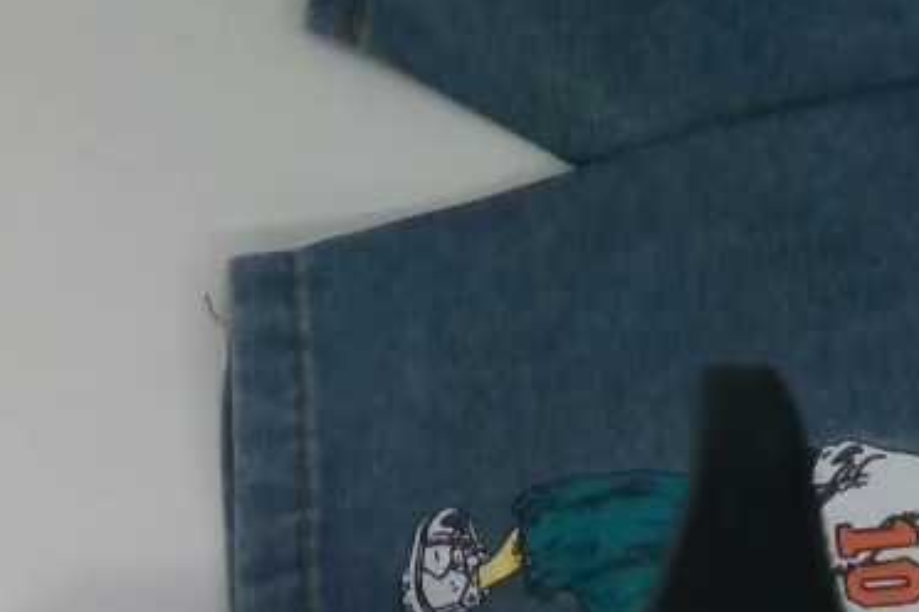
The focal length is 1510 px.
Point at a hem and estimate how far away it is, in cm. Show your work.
Location: (270, 440)
Edge pixels: (226, 481), (315, 478)
Size in pixels = √((315 − 226)² + (481 − 478)²) = 89 px
Physical size ≈ 1.9 cm
Distance from the camera = focal length × physical size ÷ size in pixels = 1510 × 1.9 ÷ 89 = 32.2 cm
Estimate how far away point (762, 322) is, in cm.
36.0
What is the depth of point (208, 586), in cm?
32.0
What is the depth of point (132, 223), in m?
0.350
